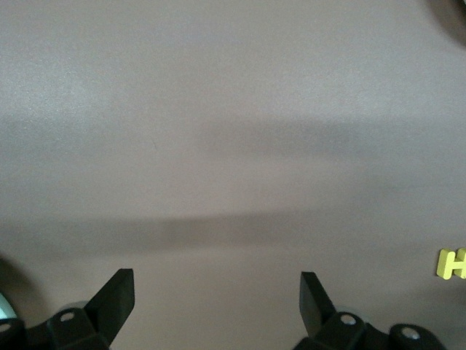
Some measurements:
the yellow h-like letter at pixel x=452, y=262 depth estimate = 28.8 centimeters
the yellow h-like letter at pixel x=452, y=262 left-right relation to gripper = Right
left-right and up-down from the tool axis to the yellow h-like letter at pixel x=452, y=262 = 23.4 centimeters right; 3.6 centimeters down
